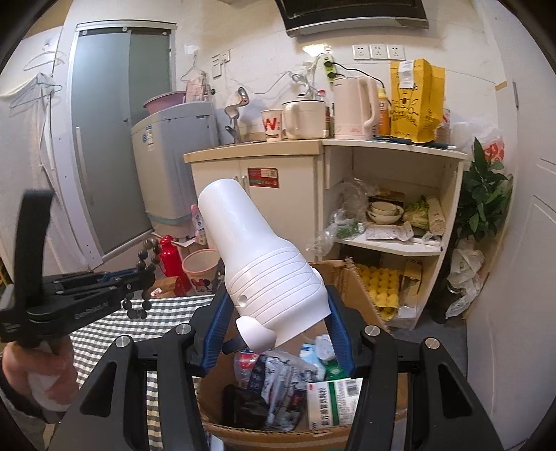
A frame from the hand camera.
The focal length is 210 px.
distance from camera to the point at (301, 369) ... 26 cm
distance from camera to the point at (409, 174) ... 86 cm
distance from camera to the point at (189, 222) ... 121 cm
